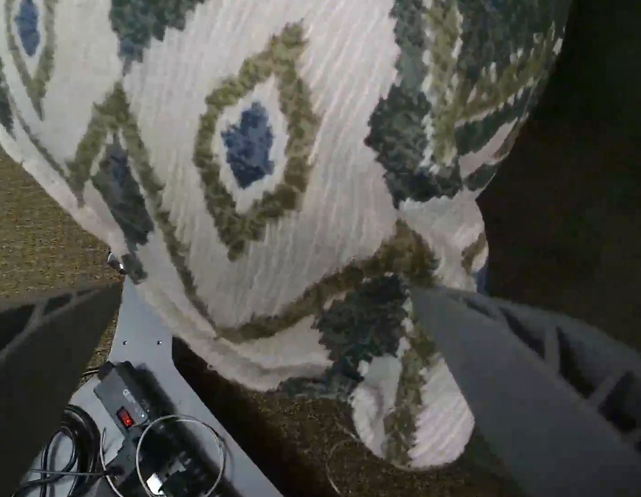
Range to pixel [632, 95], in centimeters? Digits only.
22.4
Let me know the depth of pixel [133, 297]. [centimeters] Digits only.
70.5
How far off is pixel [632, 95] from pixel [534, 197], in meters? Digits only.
0.087
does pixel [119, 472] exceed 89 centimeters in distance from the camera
No
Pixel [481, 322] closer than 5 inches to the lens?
Yes
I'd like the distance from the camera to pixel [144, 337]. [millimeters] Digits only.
674
